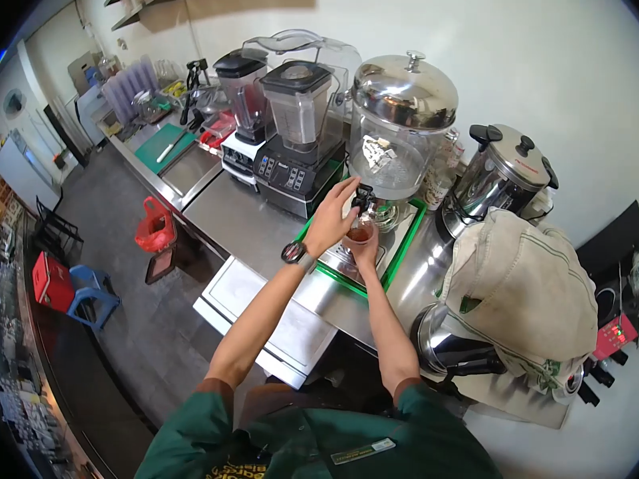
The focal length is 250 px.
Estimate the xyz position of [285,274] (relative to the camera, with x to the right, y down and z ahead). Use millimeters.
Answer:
(-57, 58, 404)

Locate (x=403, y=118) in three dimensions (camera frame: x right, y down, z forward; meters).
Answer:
(0.155, -0.230, 0.403)

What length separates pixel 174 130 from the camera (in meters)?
1.091

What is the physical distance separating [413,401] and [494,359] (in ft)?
0.497

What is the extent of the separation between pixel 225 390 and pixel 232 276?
537mm

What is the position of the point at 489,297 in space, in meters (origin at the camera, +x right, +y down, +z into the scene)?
(0.220, 0.076, 0.258)

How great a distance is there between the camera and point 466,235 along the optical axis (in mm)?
346

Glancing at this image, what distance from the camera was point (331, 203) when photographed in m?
0.439

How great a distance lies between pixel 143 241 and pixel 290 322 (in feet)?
3.518

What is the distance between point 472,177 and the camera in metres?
0.597

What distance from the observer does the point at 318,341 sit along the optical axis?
0.680 m

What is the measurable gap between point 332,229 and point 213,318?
0.539 m

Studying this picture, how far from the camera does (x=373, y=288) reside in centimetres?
54.5

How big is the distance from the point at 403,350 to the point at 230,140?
0.829m

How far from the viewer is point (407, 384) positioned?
34.6cm

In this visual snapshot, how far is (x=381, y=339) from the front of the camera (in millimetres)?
457

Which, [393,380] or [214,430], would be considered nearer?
[214,430]

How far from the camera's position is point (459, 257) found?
0.322 meters

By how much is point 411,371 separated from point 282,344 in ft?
1.384
